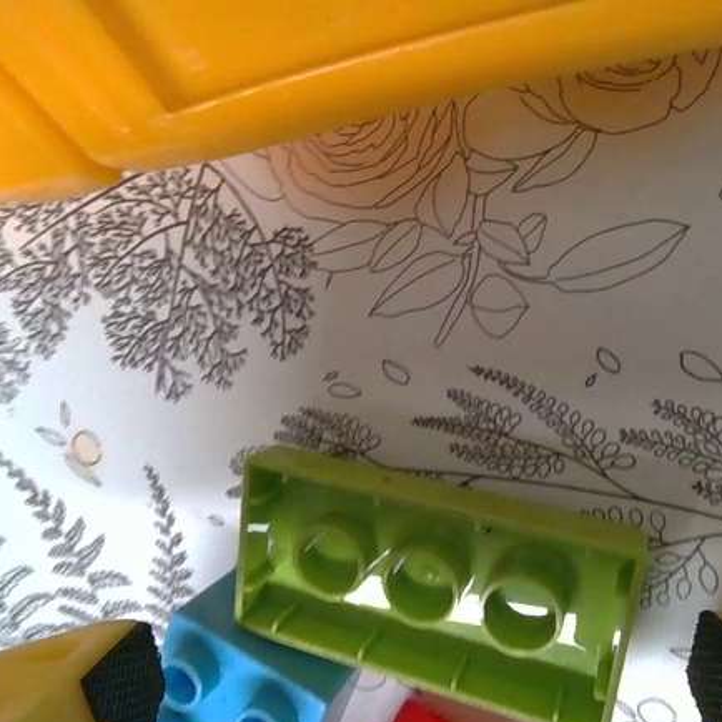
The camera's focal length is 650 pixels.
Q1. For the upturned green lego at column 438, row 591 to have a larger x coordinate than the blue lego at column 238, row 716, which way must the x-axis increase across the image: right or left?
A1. Right

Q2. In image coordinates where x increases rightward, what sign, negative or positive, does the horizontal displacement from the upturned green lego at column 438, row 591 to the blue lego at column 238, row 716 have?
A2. Negative

